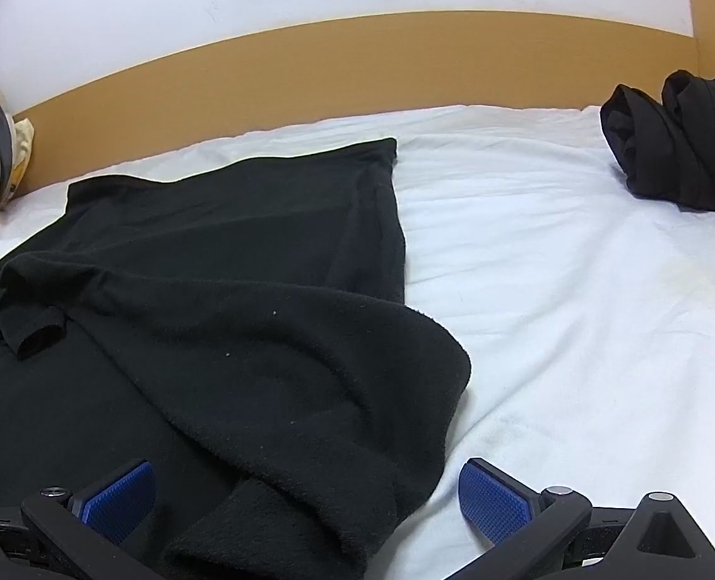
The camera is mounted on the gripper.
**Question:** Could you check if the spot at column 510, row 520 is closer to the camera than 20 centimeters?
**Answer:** Yes.

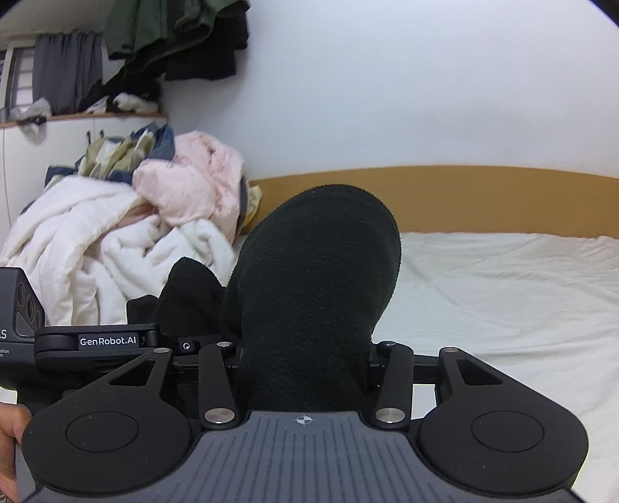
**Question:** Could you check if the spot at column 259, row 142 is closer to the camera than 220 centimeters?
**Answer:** Yes.

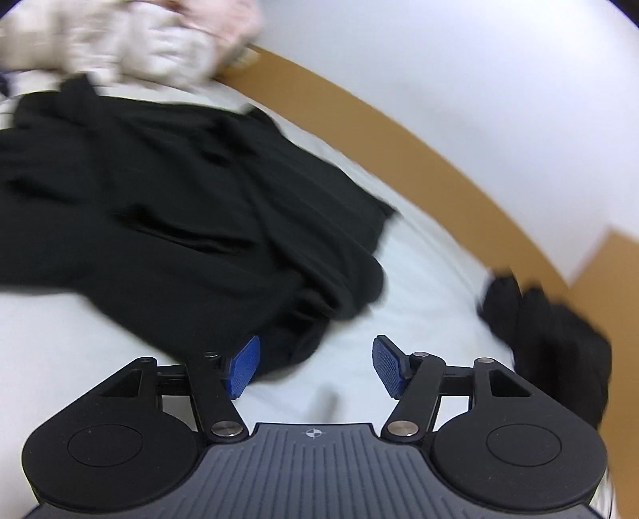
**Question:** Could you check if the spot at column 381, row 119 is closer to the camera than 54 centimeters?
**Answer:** No.

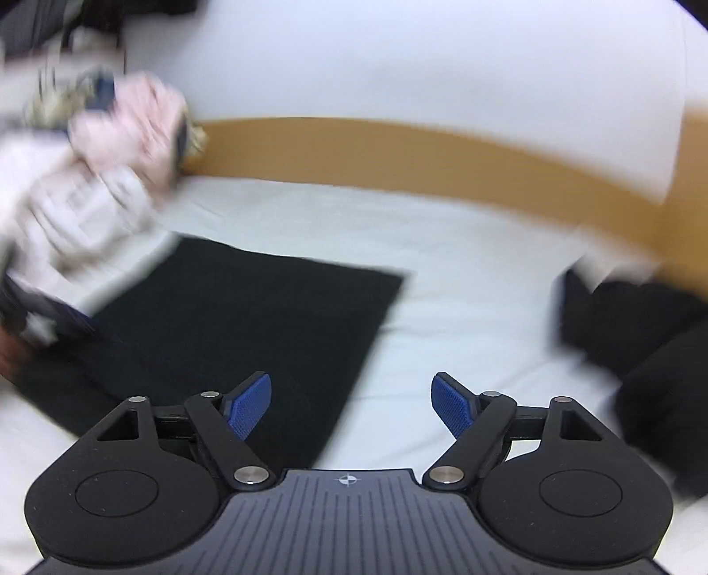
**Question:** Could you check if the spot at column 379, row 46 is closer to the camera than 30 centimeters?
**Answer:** No.

